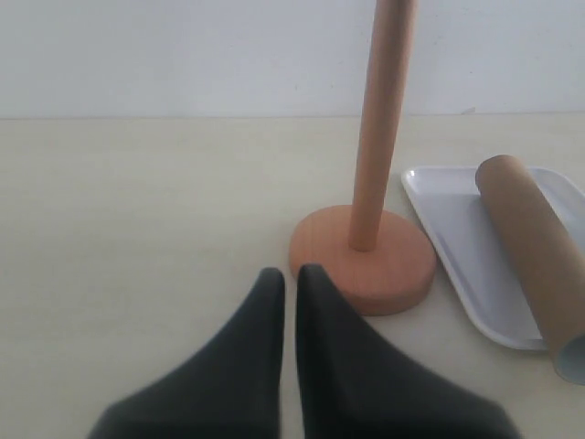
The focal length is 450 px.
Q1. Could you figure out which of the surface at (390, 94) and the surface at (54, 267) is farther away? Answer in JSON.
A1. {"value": "surface at (54, 267)"}

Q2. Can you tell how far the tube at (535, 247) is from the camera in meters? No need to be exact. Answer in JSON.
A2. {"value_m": 0.36}

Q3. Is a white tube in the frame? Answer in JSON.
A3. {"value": false}

